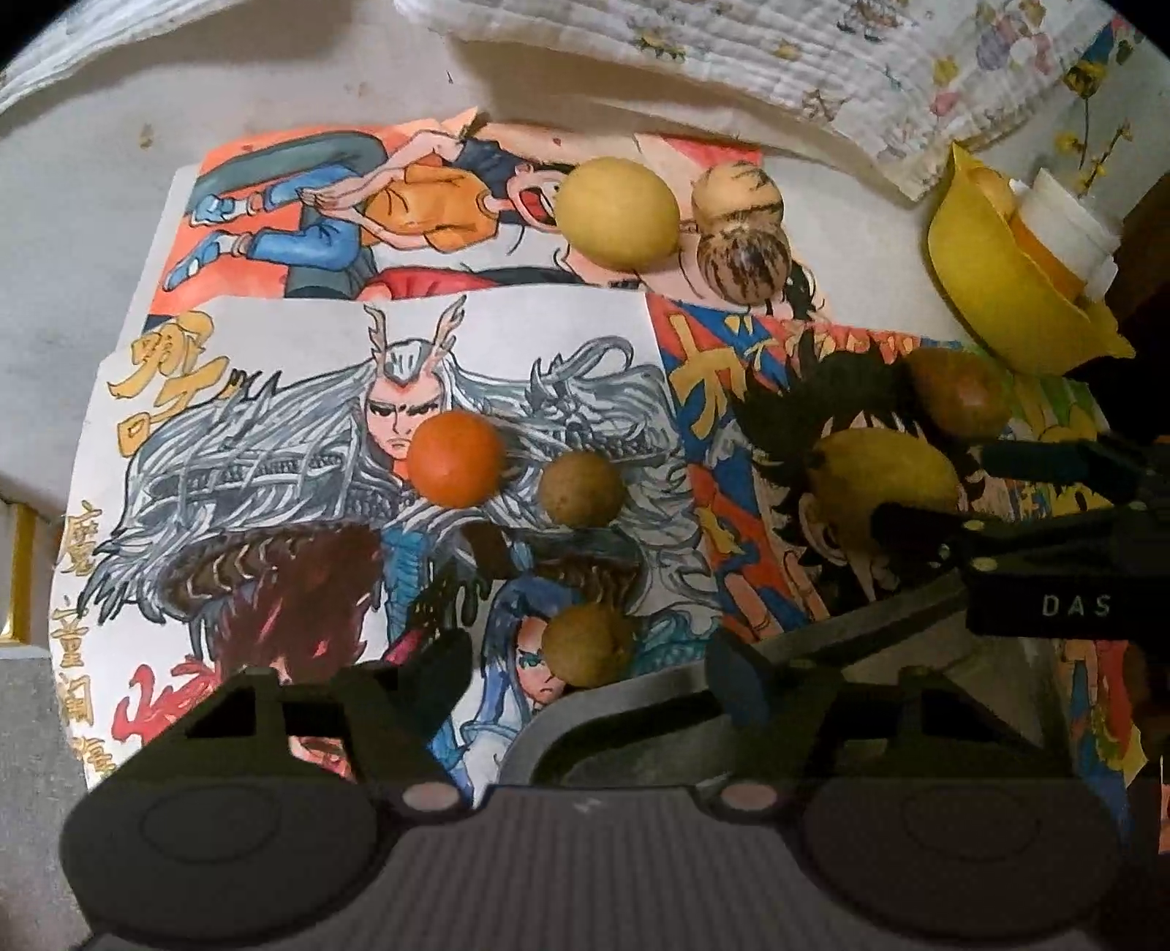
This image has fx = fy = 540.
Ranking the brown kiwi-like fruit at pixel (586, 645) and the cartoon-print cloth at pixel (871, 87) by depth, the farther comes out as the cartoon-print cloth.
The brown kiwi-like fruit at pixel (586, 645) is roughly 1.1 inches across.
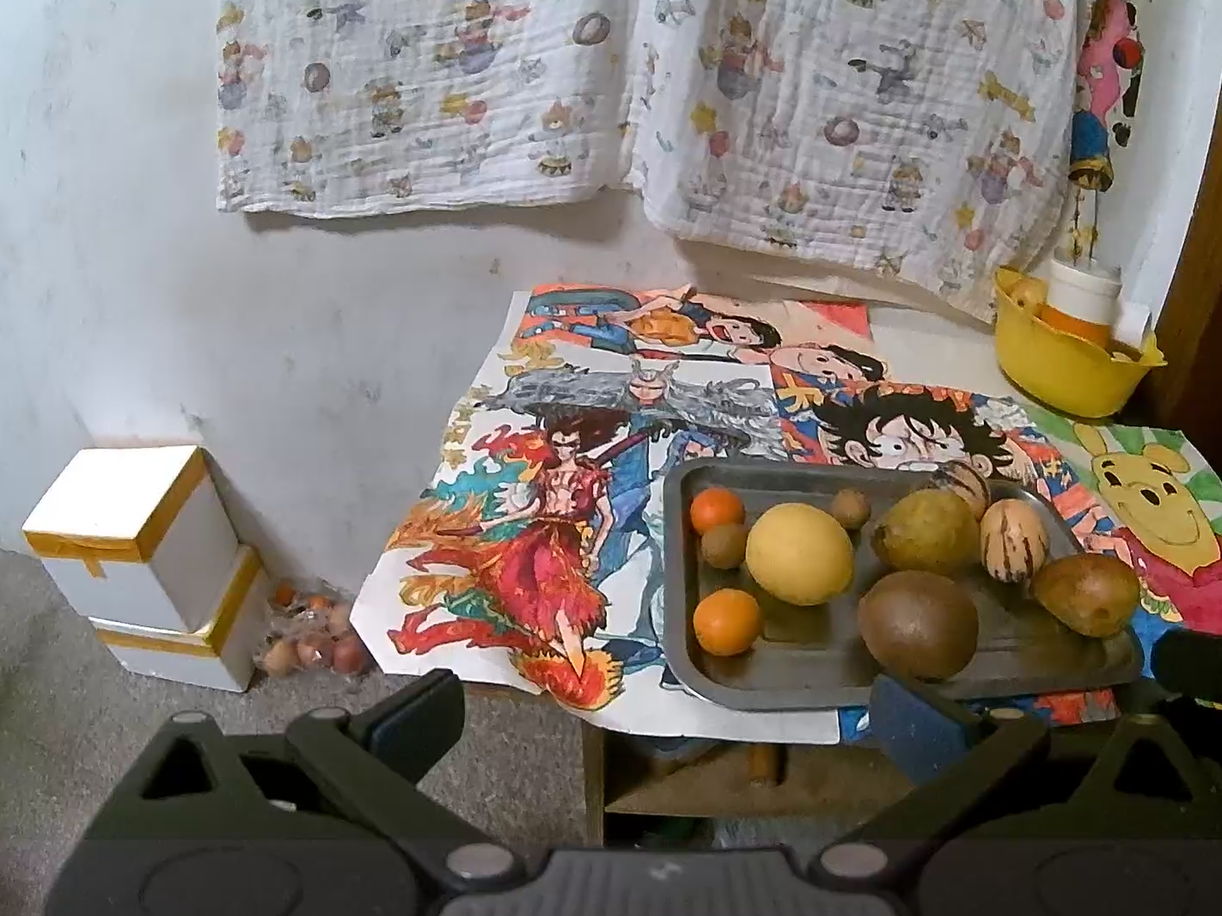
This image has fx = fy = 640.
The orange at pixel (725, 617) is roughly 1.3 inches across.
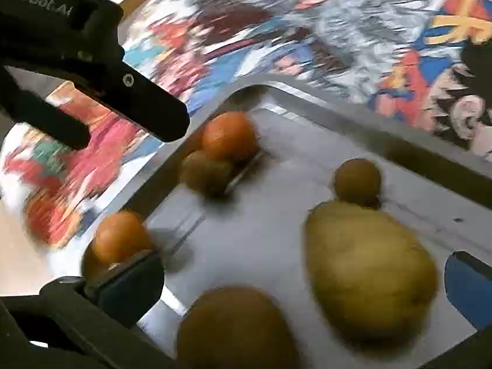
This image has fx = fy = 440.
The orange fruit at pixel (229, 136) is roughly 1.3 inches across.
